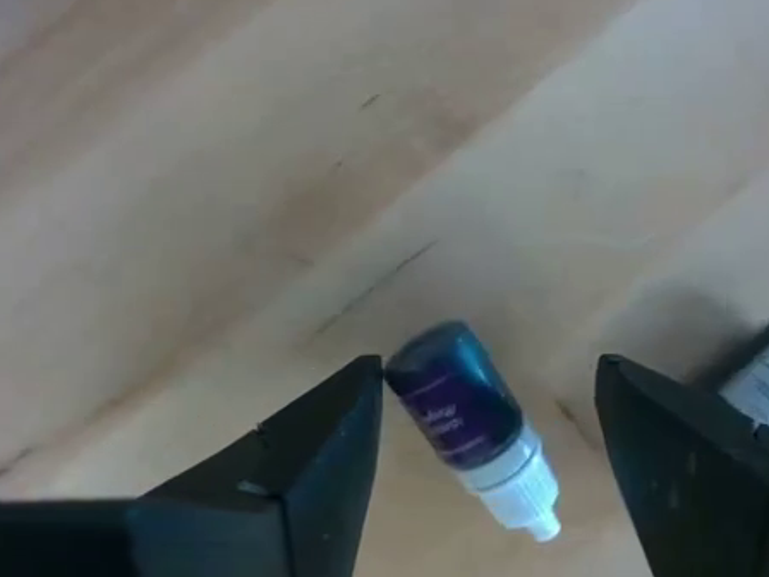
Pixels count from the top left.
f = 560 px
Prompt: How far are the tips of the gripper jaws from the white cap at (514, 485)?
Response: 0.8 inches

